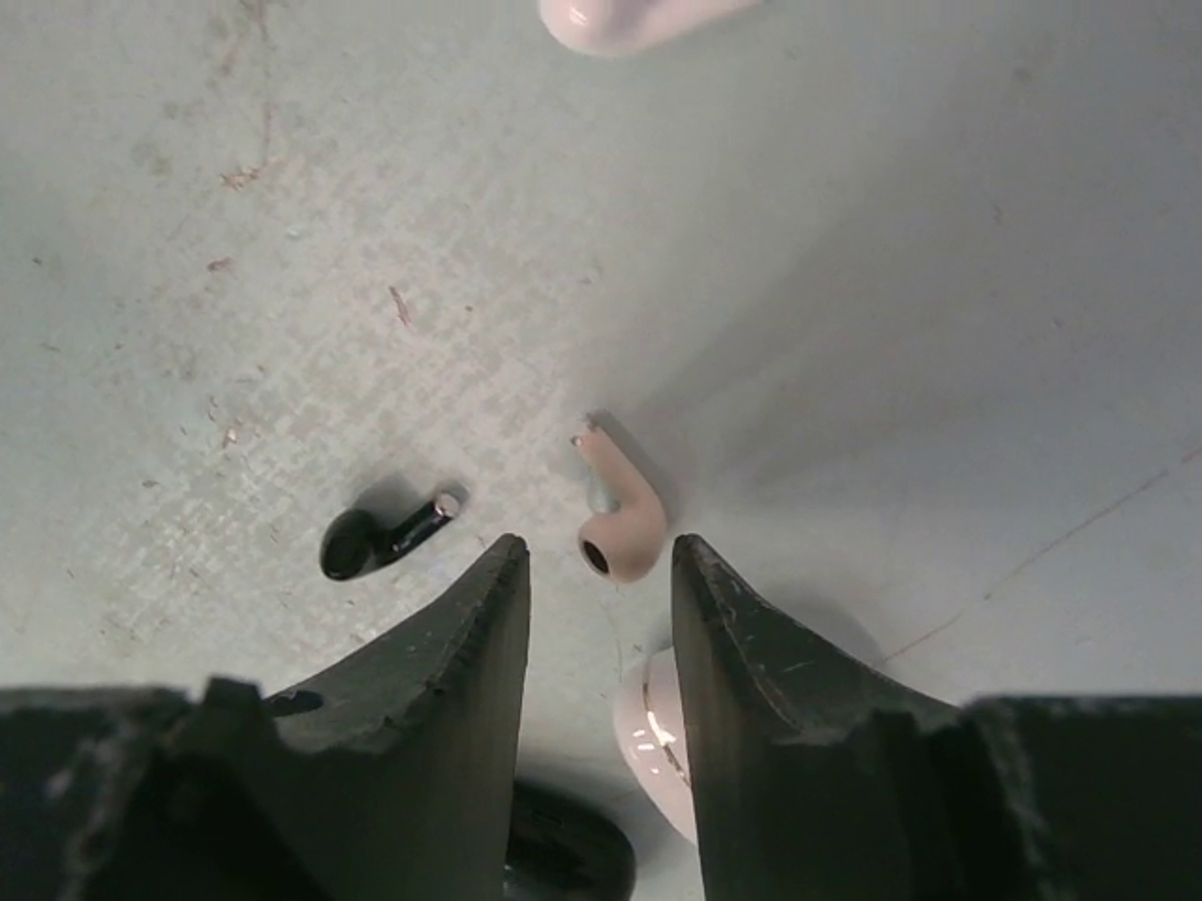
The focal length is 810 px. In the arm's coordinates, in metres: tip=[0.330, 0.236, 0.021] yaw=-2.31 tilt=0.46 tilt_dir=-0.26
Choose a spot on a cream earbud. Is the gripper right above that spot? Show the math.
Cream earbud: at (618, 535)
Where the gripper would land: (596, 547)
Offset right in the image ≈ 0.004 m
Offset up in the image ≈ 0.002 m
Image right, in the arm's axes = (cos(yaw), sin(yaw)) = (cos(-2.31), sin(-2.31)) = (-0.674, -0.739)
Image up, in the arm's axes = (-sin(yaw), cos(yaw)) = (0.739, -0.674)
Move = offset right · image right + offset up · image up = 0.004 · (-0.674, -0.739) + 0.002 · (0.739, -0.674) = (-0.001, -0.004) m
New position = tip + move = (0.330, 0.236) + (-0.001, -0.004) = (0.329, 0.232) m
Distance to move = √((-0.001)² + (-0.004)²) = 0.004 m
Lined up (within 0.02 m)? 0.004 < 0.02, so yes
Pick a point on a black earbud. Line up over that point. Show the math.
Black earbud: at (363, 545)
Where the gripper would land: (596, 547)
Offset right in the image ≈ -0.052 m
Offset up in the image ≈ -0.011 m
Image right, in the arm's axes = (cos(yaw), sin(yaw)) = (cos(-2.31), sin(-2.31)) = (-0.674, -0.739)
Image up, in the arm's axes = (-sin(yaw), cos(yaw)) = (0.739, -0.674)
Move = offset right · image right + offset up · image up = -0.052 · (-0.674, -0.739) + (-0.011) · (0.739, -0.674) = (0.027, 0.046) m
New position = tip + move = (0.330, 0.236) + (0.027, 0.046) = (0.357, 0.282) m
Distance to move = √(0.027² + 0.046²) = 0.053 m
Lined up before the move (within 0.02 m)? 0.053 ≥ 0.02, so no
